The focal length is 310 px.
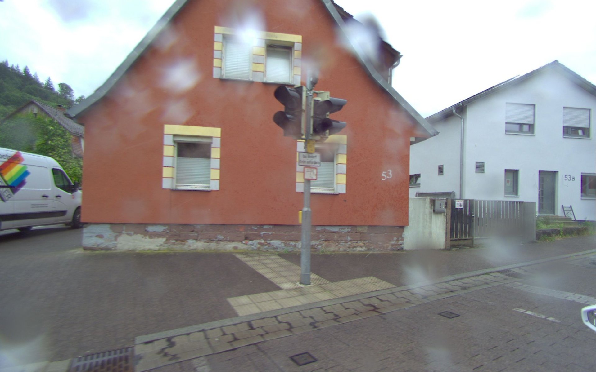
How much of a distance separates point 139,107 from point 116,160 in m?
1.24

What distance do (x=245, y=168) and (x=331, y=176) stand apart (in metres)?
2.18

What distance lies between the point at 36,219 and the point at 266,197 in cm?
740

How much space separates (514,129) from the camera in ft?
49.1

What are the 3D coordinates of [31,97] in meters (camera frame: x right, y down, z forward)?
(-25.56, -8.27, 29.04)

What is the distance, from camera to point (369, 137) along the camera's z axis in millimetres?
7669

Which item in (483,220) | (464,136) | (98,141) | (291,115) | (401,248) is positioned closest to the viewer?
(291,115)

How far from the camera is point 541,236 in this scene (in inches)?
413

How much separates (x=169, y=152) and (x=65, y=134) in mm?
29817

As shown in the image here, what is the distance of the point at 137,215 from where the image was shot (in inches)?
266

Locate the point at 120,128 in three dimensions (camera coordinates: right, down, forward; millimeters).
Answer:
(-3958, -1260, 6724)

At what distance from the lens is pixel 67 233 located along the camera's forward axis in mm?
9113

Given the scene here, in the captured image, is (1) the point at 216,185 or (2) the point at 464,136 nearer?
(1) the point at 216,185

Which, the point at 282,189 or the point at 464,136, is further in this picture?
the point at 464,136

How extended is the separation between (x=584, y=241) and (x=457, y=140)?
639cm

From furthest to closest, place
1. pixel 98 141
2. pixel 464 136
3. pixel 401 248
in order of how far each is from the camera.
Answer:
1. pixel 464 136
2. pixel 401 248
3. pixel 98 141

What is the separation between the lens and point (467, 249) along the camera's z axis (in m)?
8.18

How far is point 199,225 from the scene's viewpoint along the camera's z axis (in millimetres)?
7028

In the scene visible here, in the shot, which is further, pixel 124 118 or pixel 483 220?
pixel 483 220

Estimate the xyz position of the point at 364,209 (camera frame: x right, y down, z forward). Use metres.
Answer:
(1.61, 0.51, 7.64)

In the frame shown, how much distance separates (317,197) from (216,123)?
291 cm

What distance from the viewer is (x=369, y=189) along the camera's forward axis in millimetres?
7683

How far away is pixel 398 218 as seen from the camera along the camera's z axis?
25.6ft
